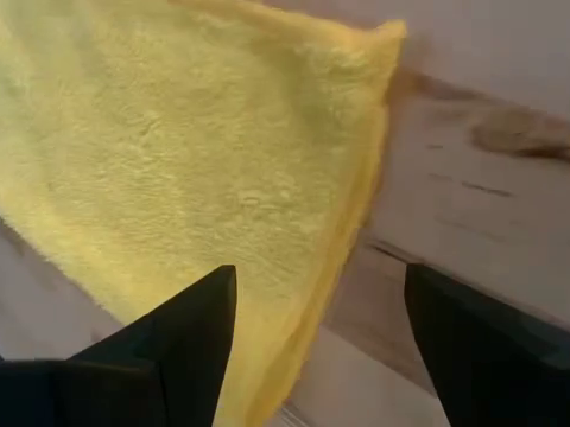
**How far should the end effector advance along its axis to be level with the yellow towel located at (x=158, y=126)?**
About 6.5 cm, forward only.

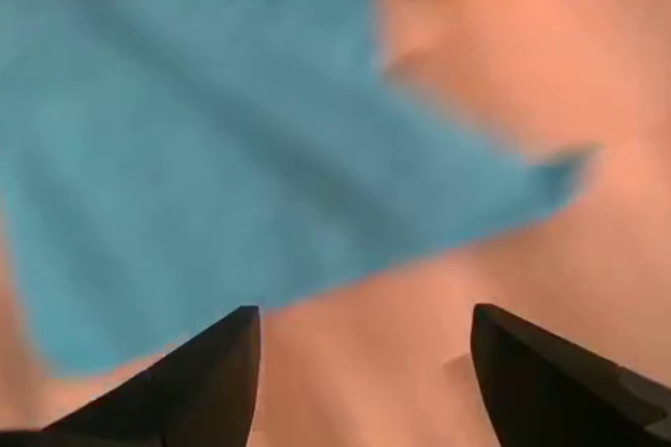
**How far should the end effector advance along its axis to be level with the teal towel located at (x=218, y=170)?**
About 15.3 cm, forward only.

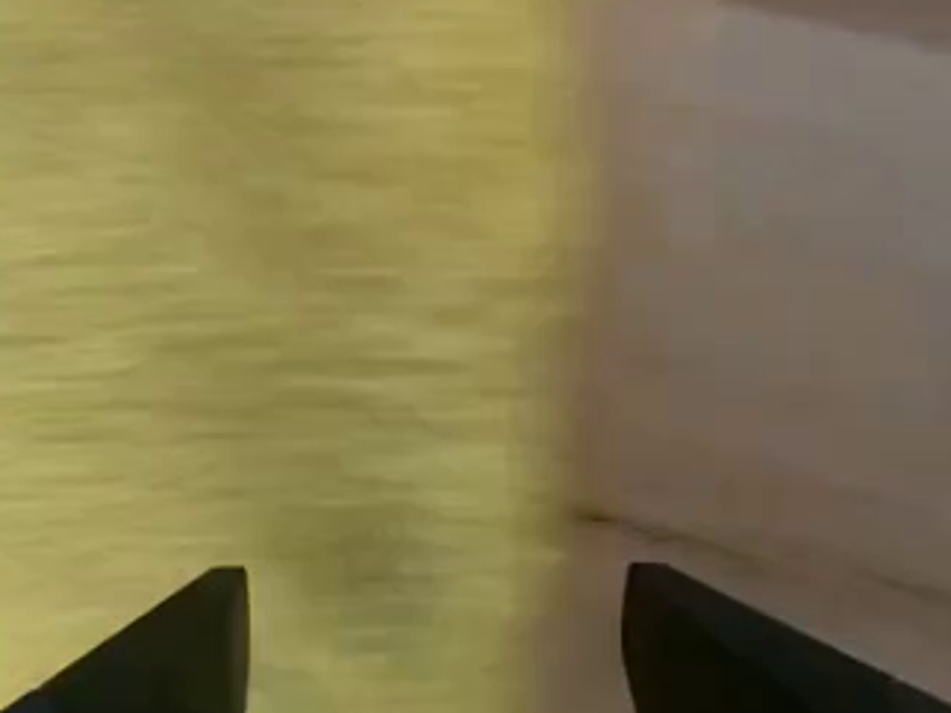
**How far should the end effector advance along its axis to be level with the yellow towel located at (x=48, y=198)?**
About 4.4 cm, forward only.

